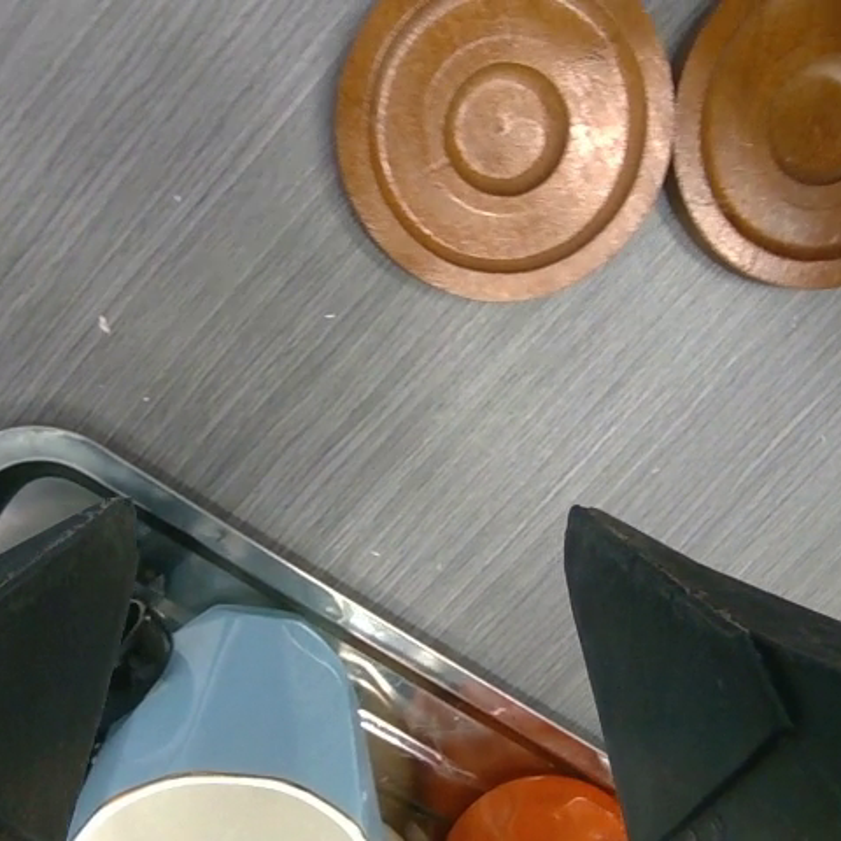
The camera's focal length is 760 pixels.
<question>The light blue cup at pixel x=233, y=761 sits on which side of the fingers, left or right? Use a full sentence.</question>
<answer>Aligning the TCP with the light blue cup at pixel x=233, y=761 requires a shift to the left.</answer>
